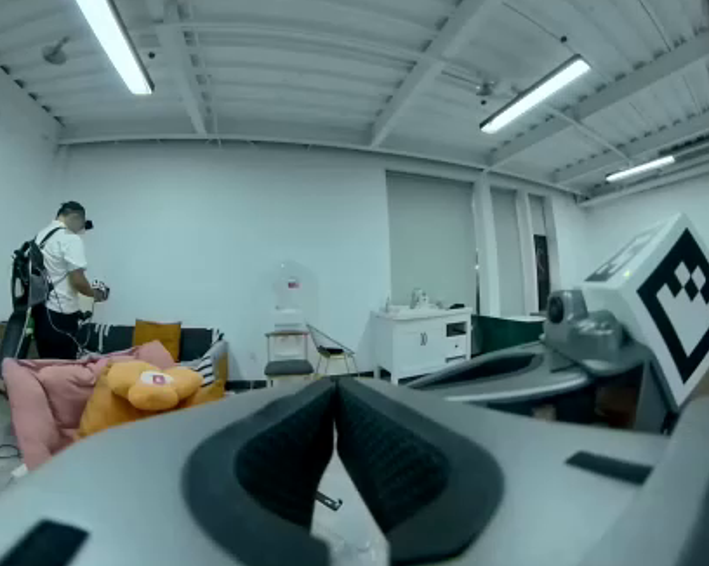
> I need to know: is the point at column 202, row 363 over 3 metres from the camera? Answer yes or no.
no
> In this image, is the point at column 249, row 275 over 1.8 metres away from the camera? Answer yes or no.
yes
> How far from the camera would you say the point at column 178, row 268 is? [m]
2.32 metres
